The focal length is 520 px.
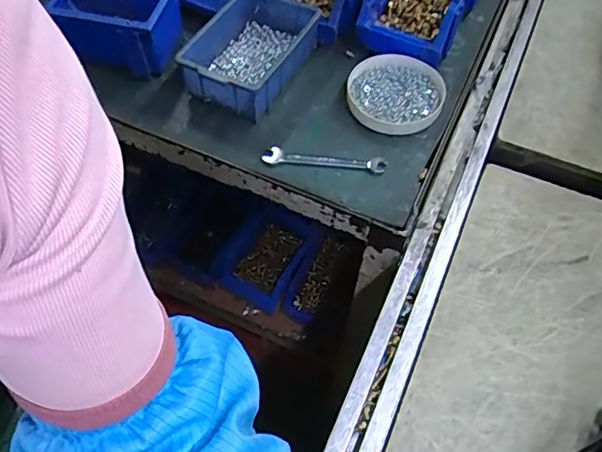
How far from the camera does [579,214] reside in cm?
51.3

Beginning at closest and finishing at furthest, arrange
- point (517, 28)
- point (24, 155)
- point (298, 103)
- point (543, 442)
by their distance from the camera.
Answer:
point (24, 155)
point (543, 442)
point (298, 103)
point (517, 28)

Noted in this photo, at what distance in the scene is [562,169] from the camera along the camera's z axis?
0.57m

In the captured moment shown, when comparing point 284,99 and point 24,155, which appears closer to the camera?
point 24,155

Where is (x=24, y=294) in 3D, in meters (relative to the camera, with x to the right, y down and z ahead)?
(-0.105, 0.026, 0.198)

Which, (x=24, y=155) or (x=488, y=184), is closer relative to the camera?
(x=24, y=155)

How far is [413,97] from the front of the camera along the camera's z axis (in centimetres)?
56.9

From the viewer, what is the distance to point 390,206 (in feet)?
1.62

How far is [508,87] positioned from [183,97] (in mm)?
385

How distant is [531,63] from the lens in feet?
2.08

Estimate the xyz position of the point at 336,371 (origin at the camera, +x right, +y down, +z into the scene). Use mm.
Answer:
(56, 230, 824)

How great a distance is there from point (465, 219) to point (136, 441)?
0.39 metres

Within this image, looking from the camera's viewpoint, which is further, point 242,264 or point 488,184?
point 242,264

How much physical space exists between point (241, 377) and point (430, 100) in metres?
0.39

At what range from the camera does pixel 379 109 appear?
21.84 inches

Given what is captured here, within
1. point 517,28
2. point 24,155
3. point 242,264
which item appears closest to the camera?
point 24,155

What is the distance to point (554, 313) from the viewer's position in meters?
0.46

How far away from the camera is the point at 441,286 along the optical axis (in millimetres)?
478

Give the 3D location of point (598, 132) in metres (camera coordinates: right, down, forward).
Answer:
(0.332, -0.104, 0.580)

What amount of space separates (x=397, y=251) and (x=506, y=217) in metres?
0.12

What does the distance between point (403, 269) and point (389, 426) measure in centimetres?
14.0

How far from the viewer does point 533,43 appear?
26.14 inches

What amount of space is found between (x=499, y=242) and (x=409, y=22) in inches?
11.07
